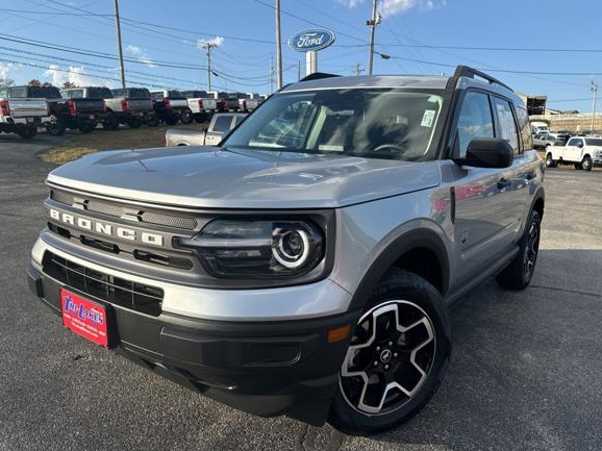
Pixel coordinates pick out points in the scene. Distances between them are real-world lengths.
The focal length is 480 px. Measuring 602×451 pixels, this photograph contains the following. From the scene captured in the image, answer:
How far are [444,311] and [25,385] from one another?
243cm

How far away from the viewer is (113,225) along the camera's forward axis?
215 centimetres

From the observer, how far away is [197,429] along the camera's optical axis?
8.04 ft

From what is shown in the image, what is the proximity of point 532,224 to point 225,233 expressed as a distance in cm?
395

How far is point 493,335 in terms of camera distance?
146 inches

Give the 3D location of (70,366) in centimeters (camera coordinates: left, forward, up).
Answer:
(146, 307, -89)

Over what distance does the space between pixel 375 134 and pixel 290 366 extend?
1699mm

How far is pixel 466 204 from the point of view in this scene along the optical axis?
9.86 ft

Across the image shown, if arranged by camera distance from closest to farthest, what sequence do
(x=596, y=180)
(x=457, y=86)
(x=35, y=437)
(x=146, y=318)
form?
(x=146, y=318) < (x=35, y=437) < (x=457, y=86) < (x=596, y=180)

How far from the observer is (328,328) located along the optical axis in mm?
1900

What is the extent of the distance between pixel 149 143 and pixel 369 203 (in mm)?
18344

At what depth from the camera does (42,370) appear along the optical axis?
3.01 metres

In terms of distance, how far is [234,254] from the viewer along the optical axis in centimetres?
190

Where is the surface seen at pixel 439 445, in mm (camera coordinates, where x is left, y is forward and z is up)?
(-688, 2386, -1096)

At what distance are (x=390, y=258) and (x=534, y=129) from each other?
5335 cm

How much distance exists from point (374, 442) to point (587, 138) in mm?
29033

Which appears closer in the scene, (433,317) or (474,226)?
(433,317)

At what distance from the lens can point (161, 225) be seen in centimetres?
200

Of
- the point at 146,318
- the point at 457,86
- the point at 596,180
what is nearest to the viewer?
the point at 146,318

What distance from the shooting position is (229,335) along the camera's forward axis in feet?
5.93

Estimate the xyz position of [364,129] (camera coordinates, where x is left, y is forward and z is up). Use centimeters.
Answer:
(-40, 311, 61)

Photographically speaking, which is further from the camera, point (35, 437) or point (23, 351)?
point (23, 351)

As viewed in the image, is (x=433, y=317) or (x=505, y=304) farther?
(x=505, y=304)
